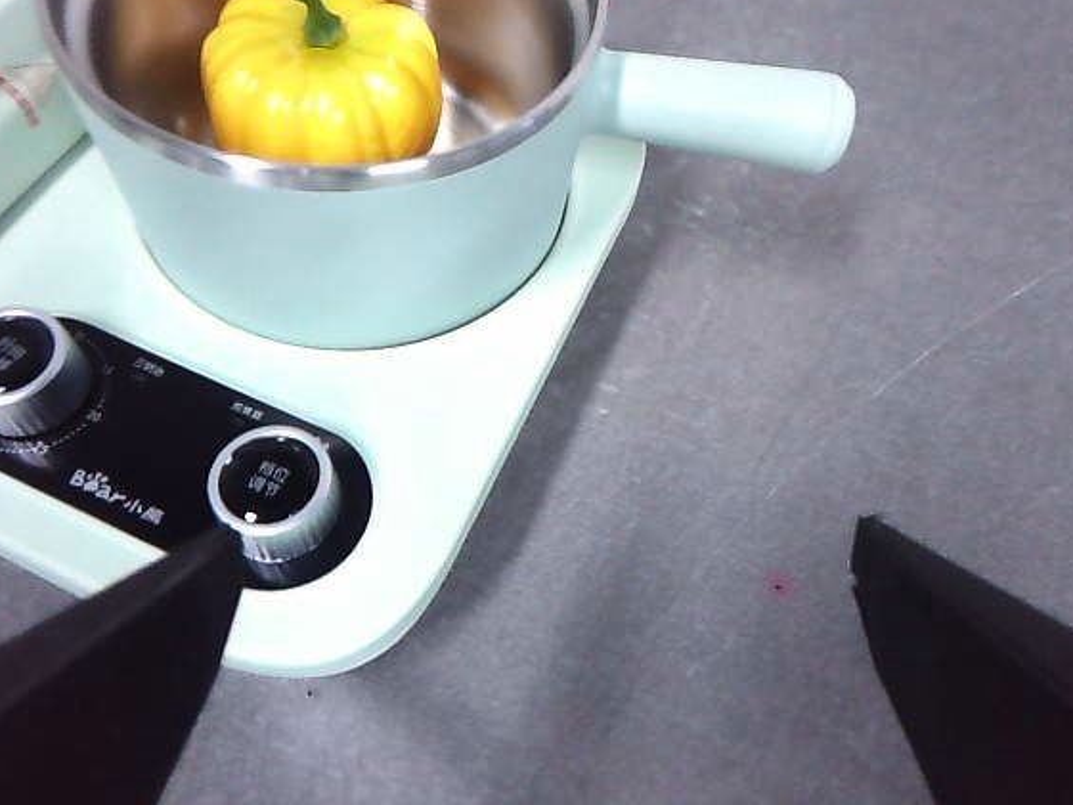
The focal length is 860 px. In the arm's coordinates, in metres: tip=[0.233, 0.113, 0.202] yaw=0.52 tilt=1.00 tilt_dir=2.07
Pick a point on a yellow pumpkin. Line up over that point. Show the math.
Yellow pumpkin: at (320, 73)
Going straight down, the gripper lands at: (524, 779)
Error right in the picture ≈ -0.071 m
Error up in the picture ≈ 0.180 m
Picture right, in the arm's axes = (cos(yaw), sin(yaw)) = (cos(0.52), sin(0.52)) = (0.868, 0.497)
Picture up, in the arm's axes = (-sin(yaw), cos(yaw)) = (-0.497, 0.868)
Move = error right * picture right + error up * picture up = -0.071 * (0.868, 0.497) + 0.180 * (-0.497, 0.868) = (-0.151, 0.121) m
Target = tip + move = (0.233, 0.113) + (-0.151, 0.121) = (0.082, 0.234) m
Length of the move = sqrt((-0.151)^2 + 0.121^2) = 0.193 m
Lined up to begin with (within 0.02 m)? 0.193 >= 0.02, so no
